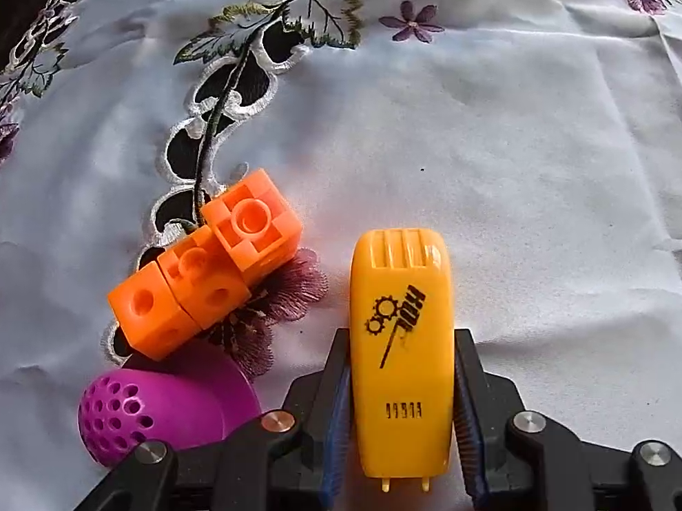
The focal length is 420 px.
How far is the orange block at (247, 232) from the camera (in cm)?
10.8
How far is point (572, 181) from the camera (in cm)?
15.4
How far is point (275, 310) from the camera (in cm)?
13.1
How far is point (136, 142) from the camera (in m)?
0.155
